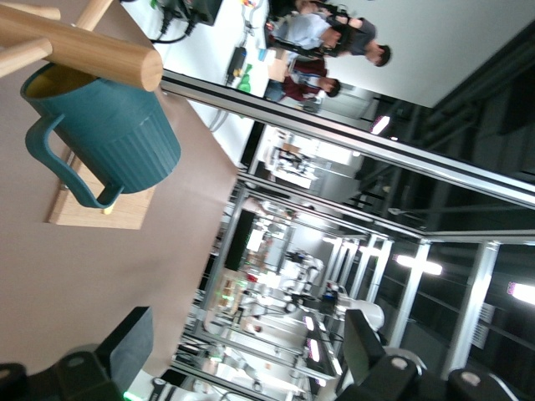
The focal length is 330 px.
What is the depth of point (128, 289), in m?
0.965
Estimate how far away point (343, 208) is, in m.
1.947
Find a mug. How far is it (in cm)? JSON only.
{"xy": [112, 123], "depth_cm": 22.6}
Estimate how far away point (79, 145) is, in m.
0.234
